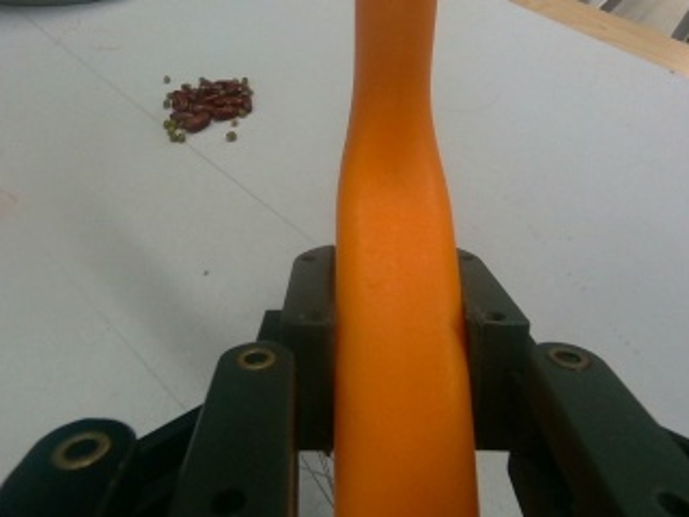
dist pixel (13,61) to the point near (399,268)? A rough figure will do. It comes to 0.33m.
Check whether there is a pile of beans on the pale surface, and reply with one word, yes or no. Yes
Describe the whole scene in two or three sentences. A dark gripper with brass-coloured rings at its joints holds a smooth orange object, which looks like a handle, over a pale surface. Further back on the left lies a small pile of dark red beans mixed with little green ones. A wooden edge shows in the top right corner.
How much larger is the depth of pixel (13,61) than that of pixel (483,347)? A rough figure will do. Depth difference is 0.22m.
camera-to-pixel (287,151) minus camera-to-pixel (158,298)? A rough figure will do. My estimate is 0.06m.
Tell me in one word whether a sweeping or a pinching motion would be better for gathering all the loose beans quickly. Sweeping
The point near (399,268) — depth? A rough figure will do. Approximately 0.09m.
